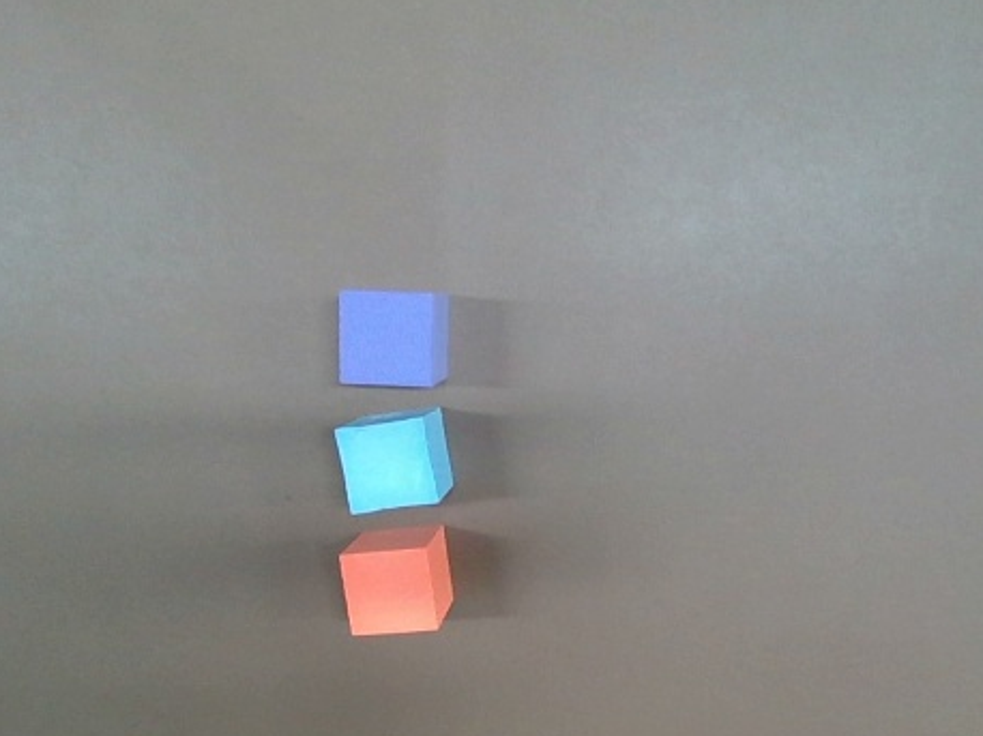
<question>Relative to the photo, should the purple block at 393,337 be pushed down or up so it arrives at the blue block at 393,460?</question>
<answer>Down.</answer>
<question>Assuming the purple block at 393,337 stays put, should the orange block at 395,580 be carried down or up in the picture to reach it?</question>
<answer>Up.</answer>
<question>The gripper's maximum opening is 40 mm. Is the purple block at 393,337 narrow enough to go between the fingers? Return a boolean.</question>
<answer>False</answer>
